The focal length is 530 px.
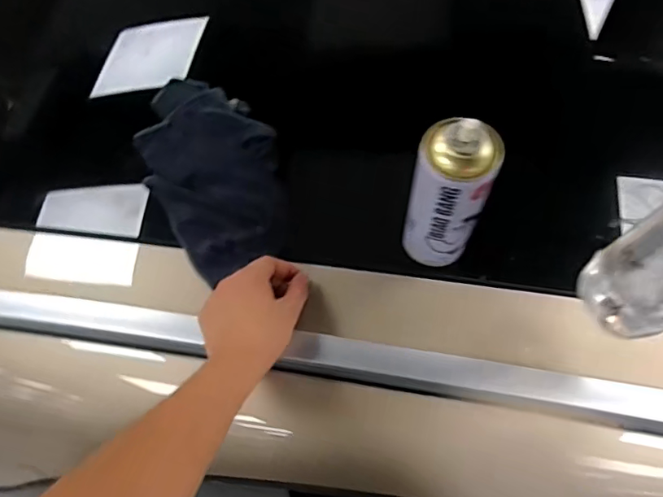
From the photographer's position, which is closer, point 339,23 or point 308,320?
point 308,320

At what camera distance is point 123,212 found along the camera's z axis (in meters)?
1.63

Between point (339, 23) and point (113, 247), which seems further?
point (339, 23)

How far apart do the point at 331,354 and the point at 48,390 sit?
162.5 centimetres

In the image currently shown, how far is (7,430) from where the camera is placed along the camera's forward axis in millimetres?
1666

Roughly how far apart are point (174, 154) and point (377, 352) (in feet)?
1.08

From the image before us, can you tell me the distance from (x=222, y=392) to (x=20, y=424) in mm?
1683

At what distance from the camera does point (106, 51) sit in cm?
164.3

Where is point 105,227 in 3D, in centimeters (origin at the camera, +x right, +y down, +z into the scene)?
(-69.1, -5.7, 161.7)

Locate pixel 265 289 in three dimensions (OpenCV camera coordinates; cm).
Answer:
(-6.3, 4.2, 50.3)

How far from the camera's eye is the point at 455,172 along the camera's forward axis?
0.45 m

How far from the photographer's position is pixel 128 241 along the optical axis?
1.66m

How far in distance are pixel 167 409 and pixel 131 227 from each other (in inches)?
54.86

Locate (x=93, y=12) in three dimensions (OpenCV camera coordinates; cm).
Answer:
(-66.9, -65.2, 156.0)

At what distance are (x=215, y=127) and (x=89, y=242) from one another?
3.790 feet

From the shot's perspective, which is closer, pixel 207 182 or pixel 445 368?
pixel 445 368

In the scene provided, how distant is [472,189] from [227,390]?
0.862 feet

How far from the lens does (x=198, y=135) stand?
628mm

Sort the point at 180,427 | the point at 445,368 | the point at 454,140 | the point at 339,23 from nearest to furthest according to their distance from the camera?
the point at 180,427 → the point at 454,140 → the point at 445,368 → the point at 339,23

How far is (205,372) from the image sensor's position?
1.401ft

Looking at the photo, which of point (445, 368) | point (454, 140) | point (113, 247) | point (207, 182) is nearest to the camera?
point (454, 140)

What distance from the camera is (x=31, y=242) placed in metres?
1.56

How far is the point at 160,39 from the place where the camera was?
71.88 inches
